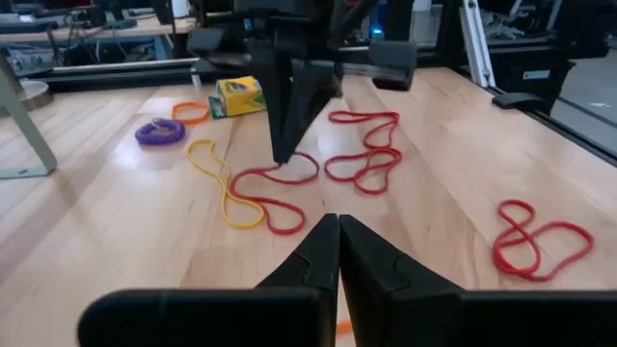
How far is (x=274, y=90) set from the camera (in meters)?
0.240

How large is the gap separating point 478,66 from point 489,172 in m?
0.253

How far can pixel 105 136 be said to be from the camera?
13.74 inches

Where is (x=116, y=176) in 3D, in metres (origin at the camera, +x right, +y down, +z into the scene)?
(-0.174, 0.001, 0.277)

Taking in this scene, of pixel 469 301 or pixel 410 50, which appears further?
pixel 410 50

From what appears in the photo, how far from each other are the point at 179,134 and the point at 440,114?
0.954 feet

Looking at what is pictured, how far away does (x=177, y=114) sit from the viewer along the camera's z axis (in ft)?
1.288

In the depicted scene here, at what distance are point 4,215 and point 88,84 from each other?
332mm

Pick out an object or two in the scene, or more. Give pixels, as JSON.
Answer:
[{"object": "yellow rubber band", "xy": [224, 183]}]

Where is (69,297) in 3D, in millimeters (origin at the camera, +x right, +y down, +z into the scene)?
(-135, 68, 173)

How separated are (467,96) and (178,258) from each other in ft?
1.257

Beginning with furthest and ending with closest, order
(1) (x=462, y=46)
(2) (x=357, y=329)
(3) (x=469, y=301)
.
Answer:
1. (1) (x=462, y=46)
2. (2) (x=357, y=329)
3. (3) (x=469, y=301)

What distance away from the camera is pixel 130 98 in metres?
0.453

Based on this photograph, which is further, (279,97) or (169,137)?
(169,137)

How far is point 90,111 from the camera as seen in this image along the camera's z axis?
1.377 ft

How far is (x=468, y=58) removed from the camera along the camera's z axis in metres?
0.461

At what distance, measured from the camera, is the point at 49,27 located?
60.28 inches

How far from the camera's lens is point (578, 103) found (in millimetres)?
2315
